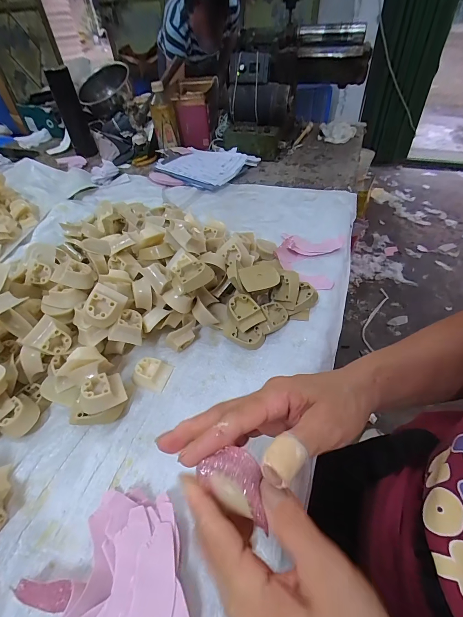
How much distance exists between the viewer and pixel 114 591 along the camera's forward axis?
245mm

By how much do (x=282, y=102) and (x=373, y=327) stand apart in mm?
929

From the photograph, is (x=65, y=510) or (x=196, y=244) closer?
(x=65, y=510)

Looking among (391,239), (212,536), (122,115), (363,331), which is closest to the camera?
(212,536)

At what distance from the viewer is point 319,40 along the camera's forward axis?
73.8cm

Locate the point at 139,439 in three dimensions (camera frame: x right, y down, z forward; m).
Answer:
(-0.106, 0.151, 0.346)

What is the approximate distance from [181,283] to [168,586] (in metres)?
0.292

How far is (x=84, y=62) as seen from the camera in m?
1.093

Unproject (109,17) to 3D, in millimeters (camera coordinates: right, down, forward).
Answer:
(-820, -1954, 2017)

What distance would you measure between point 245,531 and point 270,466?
53 millimetres

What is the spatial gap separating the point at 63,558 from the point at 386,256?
1720 mm

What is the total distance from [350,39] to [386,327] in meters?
0.993

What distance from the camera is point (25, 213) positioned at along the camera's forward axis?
26.29 inches

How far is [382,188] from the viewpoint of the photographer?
2.045 metres

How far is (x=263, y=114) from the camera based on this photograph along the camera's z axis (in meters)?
0.775

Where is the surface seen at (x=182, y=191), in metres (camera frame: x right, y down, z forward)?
(-0.118, -0.283, 0.727)

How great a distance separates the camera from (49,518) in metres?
0.299

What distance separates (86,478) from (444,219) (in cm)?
224.8

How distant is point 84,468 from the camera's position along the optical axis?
0.327 m

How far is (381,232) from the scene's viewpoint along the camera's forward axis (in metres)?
1.749

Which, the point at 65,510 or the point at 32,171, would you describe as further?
the point at 32,171

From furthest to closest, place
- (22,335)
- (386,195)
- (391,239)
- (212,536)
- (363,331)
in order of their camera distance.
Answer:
(386,195)
(391,239)
(363,331)
(22,335)
(212,536)
